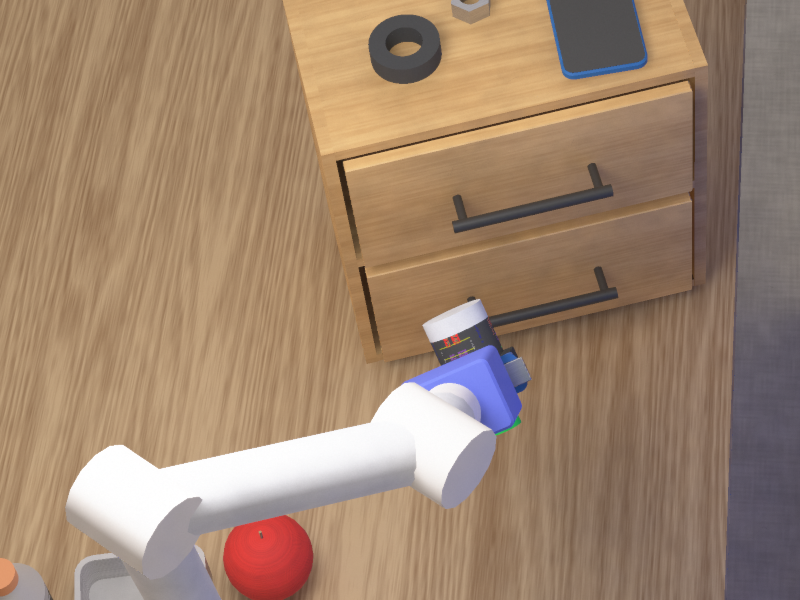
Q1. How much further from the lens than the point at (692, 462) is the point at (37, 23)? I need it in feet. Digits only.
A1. 1.3

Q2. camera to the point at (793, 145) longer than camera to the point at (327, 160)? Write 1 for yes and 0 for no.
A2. 1

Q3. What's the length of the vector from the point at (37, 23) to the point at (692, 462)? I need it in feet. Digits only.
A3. 2.9

